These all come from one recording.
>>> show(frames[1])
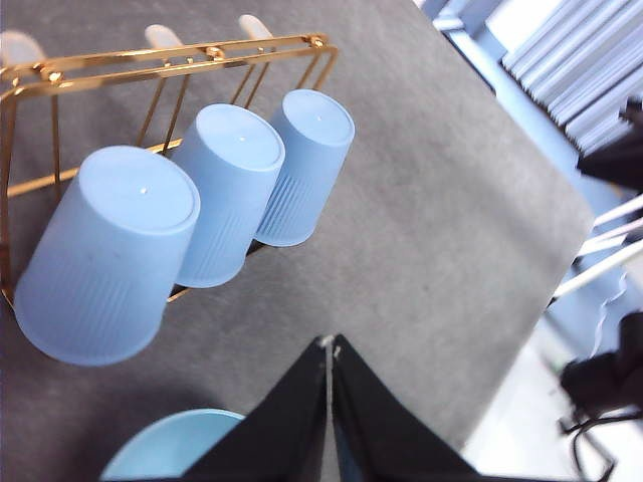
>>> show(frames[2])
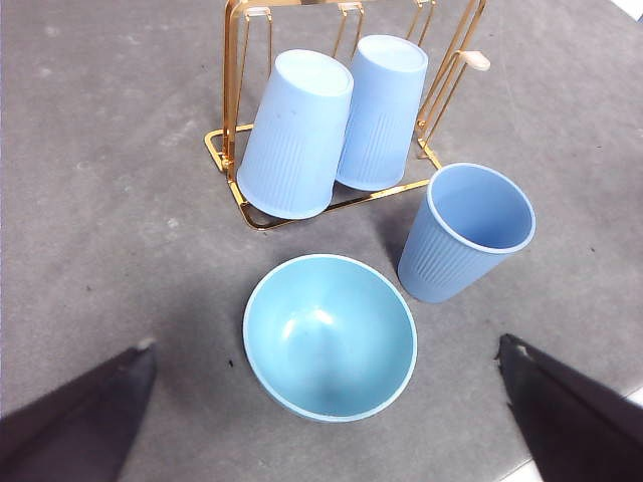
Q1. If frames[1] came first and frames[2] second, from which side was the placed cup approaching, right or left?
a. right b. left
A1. b

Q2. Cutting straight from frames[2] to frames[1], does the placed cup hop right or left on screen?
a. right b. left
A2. b

